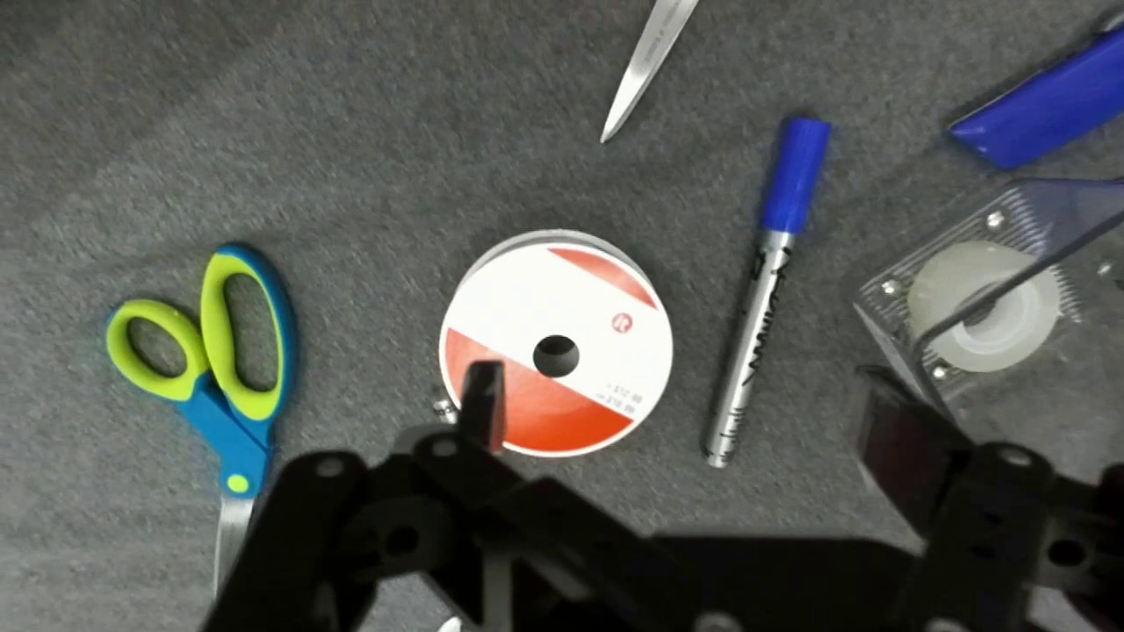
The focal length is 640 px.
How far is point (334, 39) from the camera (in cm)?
25.7
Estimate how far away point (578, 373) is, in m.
0.286
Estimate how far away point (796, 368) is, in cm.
31.6
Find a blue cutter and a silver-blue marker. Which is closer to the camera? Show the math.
Blue cutter: at (1044, 102), depth: about 26.4 cm
Silver-blue marker: at (757, 324), depth: about 29.2 cm
Compare the depths: 26.4 < 29.2
Closer: blue cutter
